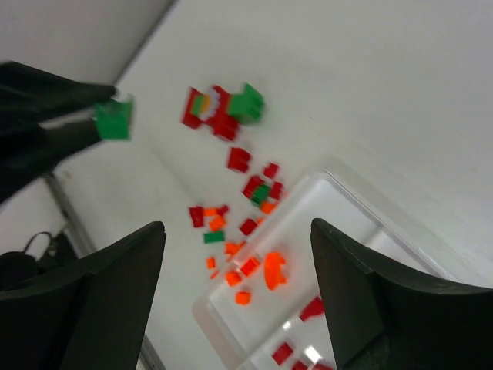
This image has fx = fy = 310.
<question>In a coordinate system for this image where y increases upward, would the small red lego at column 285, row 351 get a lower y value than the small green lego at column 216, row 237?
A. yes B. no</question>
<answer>A</answer>
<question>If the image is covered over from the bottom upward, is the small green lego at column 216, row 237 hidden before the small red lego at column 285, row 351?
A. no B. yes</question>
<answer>A</answer>
